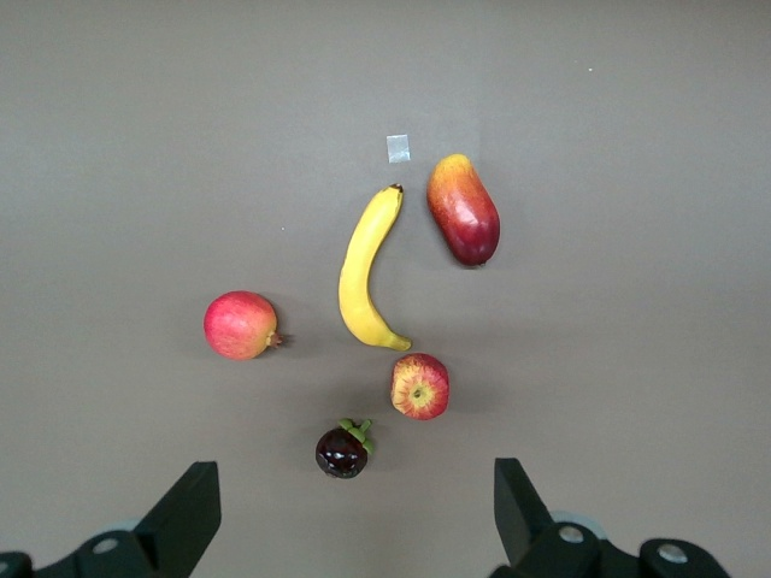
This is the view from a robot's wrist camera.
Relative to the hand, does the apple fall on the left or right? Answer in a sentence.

The apple is positioned to the gripper's right.

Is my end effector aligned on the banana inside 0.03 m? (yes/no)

No

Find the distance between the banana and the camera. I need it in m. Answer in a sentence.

The z-distance from the camera to the banana is 0.515 m.

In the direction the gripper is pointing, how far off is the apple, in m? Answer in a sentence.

Along where the gripper points, the separation between its tips and the apple is 0.341 m.

